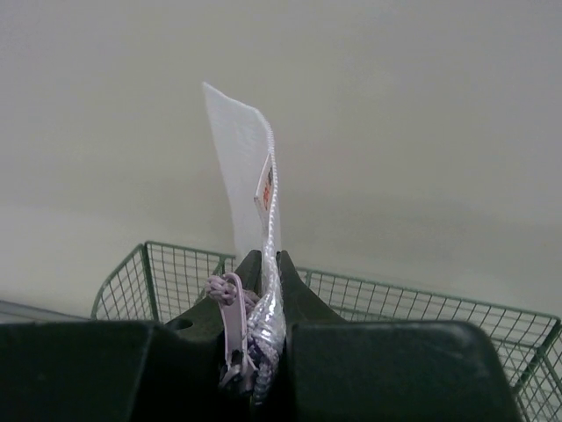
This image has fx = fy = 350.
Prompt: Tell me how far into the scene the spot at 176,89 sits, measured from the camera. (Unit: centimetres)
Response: 37.5 centimetres

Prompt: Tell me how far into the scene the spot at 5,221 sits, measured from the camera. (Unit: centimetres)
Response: 50.5 centimetres

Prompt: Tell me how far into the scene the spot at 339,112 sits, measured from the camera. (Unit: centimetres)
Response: 35.9 centimetres

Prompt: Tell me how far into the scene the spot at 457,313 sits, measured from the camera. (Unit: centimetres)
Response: 43.5 centimetres

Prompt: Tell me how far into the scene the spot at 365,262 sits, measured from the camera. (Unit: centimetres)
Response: 43.7 centimetres

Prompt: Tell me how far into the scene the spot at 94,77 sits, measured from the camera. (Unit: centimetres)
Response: 38.3 centimetres

